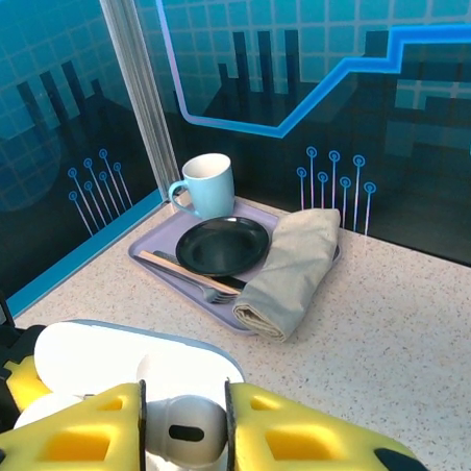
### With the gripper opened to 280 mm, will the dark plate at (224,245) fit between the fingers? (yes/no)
yes

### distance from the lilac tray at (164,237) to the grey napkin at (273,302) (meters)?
0.282 m

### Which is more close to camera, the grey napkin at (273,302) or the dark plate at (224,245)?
the grey napkin

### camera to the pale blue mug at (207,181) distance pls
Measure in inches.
26.4 in

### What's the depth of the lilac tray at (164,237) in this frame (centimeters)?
73.8 cm

